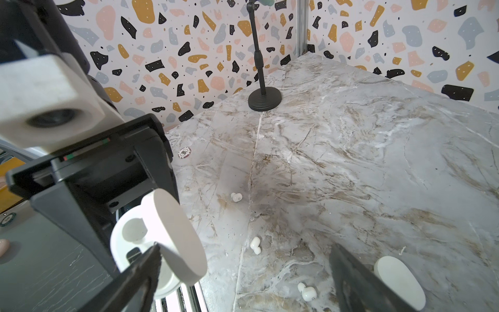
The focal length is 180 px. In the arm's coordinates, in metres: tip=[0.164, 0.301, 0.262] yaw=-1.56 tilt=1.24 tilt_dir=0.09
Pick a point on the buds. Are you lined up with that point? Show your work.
Buds: at (256, 246)
Spot straight below the gripper: (278, 303)
Gap right in the picture ≈ -0.029 m
Gap up in the picture ≈ 0.076 m
Picture right, in the arm's axes = (cos(yaw), sin(yaw)) = (cos(-1.56), sin(-1.56)) = (0.011, -1.000)
Picture up, in the arm's axes = (-sin(yaw), cos(yaw)) = (1.000, 0.011)
Move = gap right · picture right + gap up · picture up = -0.029 · (0.011, -1.000) + 0.076 · (1.000, 0.011) = (0.076, 0.030) m
Target = tip + move = (0.164, 0.301) + (0.076, 0.030) = (0.240, 0.331) m
Distance to move = √(0.076² + 0.030²) = 0.082 m
Lined up (within 0.02 m)? 0.082 ≥ 0.02, so no
